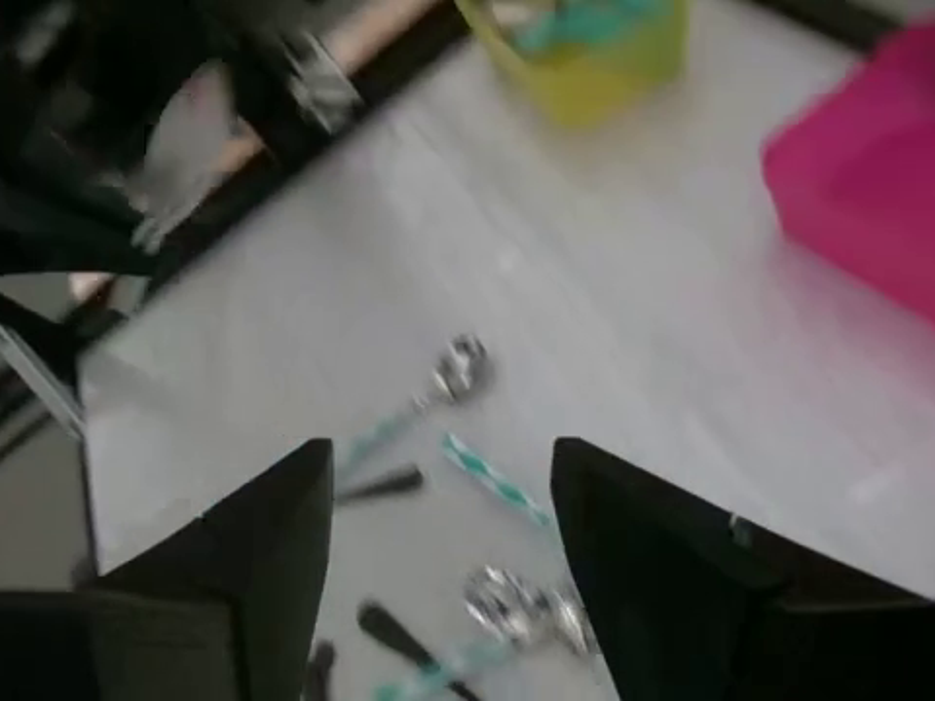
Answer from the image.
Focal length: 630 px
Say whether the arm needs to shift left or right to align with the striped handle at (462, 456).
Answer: right
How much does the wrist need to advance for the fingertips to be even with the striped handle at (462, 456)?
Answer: about 11.2 inches
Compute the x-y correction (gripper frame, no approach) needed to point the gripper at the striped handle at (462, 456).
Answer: right by 1.8 inches and down by 6.4 inches
